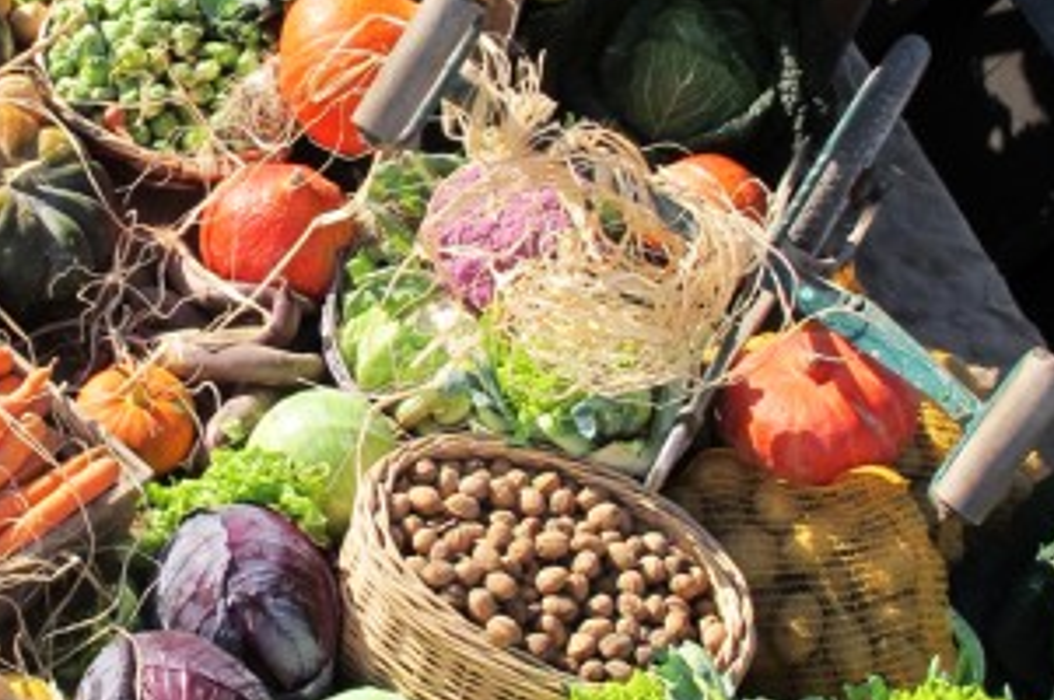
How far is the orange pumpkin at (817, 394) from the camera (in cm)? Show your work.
Edge pixels: (716, 404), (919, 403)
True size ≈ 35.6 cm
Apparent size = √((919 - 716)² + (404 - 403)²) = 203 px
Focal length ≈ 1980 px
Depth = focal length × true size / apparent size = 1980 × 35.6 / 203 = 347.2 cm
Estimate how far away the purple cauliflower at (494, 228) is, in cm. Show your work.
Edge pixels: (436, 281), (553, 183)
True size ≈ 28.1 cm
Apparent size = √((553 - 436)² + (281 - 183)²) = 153 px
Depth = focal length × true size / apparent size = 1980 × 28.1 / 153 = 363.6 cm
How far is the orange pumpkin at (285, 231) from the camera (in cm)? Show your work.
Edge pixels: (195, 231), (355, 231)
True size ≈ 32.9 cm
Apparent size = 355 - 195 = 160 px
Depth = focal length × true size / apparent size = 1980 × 32.9 / 160 = 407.1 cm
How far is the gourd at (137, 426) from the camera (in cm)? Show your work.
Edge pixels: (89, 378), (191, 460)
True size ≈ 25.3 cm
Apparent size = √((191 - 89)² + (460 - 378)²) = 131 px
Depth = focal length × true size / apparent size = 1980 × 25.3 / 131 = 382.4 cm
